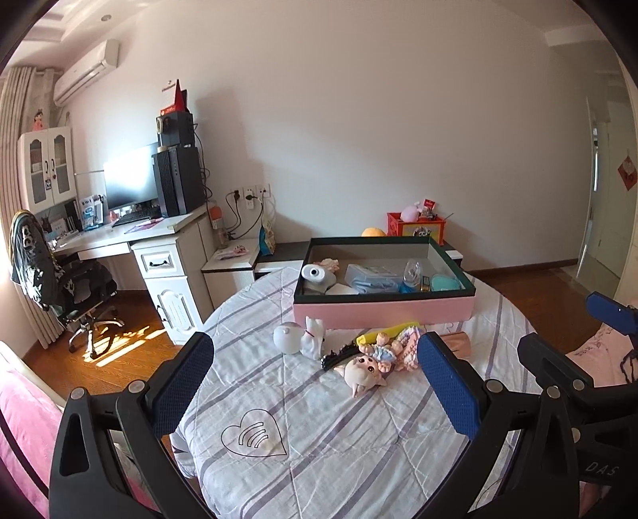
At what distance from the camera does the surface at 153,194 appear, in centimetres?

About 128.5 cm

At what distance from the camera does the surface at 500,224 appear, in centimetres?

About 155.4 cm

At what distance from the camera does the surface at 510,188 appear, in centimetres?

About 143.3 cm

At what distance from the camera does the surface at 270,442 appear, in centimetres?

About 19.6 cm

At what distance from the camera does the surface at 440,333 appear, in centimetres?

About 32.2 cm

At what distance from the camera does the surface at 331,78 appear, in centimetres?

About 118.7 cm

